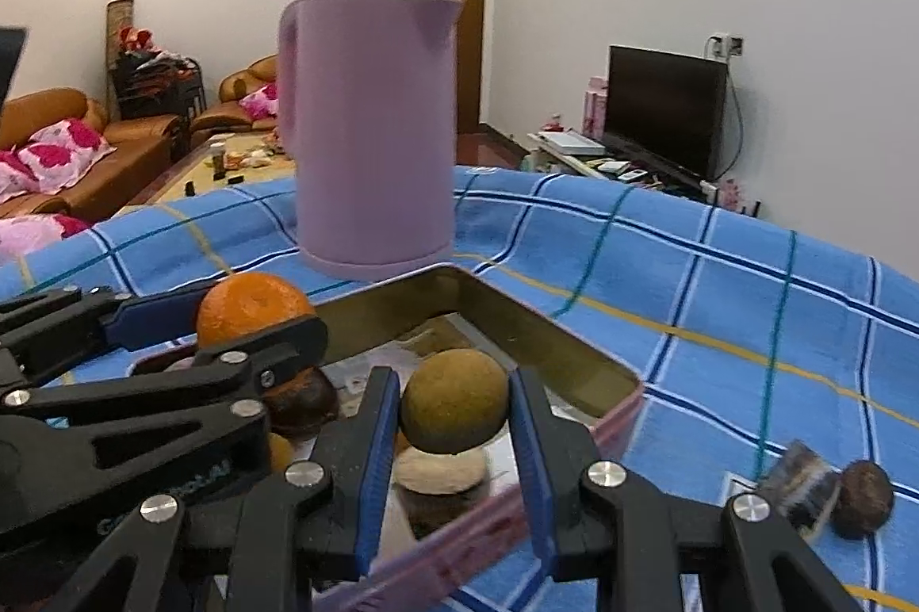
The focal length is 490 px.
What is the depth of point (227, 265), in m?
0.37
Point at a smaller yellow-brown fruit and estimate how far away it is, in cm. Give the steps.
Position in the image: (454, 402)
Endpoints: (454, 349), (454, 453)
Size in pixels = 453 - 349 = 104 px
Physical size: about 2.5 cm
Depth = focal length * physical size / size in pixels = 490 * 2.5 / 104 = 11.8 cm
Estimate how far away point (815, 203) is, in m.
1.22
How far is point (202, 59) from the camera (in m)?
3.65
